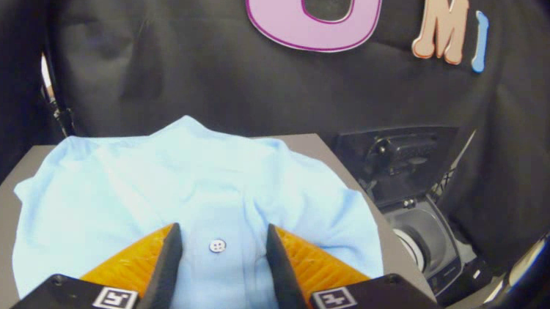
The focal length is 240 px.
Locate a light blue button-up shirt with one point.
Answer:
(196,198)

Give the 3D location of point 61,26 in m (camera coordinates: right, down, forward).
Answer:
(-0.327, -0.234, 0.210)

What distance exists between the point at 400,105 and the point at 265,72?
381 millimetres

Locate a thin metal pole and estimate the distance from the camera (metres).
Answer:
(53,99), 0.270 metres

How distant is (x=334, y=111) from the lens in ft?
1.731

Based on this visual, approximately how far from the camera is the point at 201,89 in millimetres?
412

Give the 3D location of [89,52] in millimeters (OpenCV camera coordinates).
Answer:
(-292, -190, 269)

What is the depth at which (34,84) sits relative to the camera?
20.4 cm

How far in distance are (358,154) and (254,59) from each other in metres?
0.257

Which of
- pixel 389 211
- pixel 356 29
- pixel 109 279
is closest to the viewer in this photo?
pixel 109 279

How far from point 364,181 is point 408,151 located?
0.101 meters

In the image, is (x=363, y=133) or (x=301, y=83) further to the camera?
(x=301, y=83)

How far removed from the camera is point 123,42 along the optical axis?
291 mm

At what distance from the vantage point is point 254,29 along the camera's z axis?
1.182 ft

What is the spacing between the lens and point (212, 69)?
39.2 centimetres

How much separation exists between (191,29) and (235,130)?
0.250 m

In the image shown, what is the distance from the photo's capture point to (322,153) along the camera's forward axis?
284 millimetres

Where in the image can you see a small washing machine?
(427, 242)

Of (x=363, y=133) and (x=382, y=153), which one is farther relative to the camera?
(x=382, y=153)

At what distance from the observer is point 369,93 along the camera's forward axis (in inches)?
20.22

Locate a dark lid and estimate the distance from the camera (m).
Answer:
(394, 157), 0.378 m
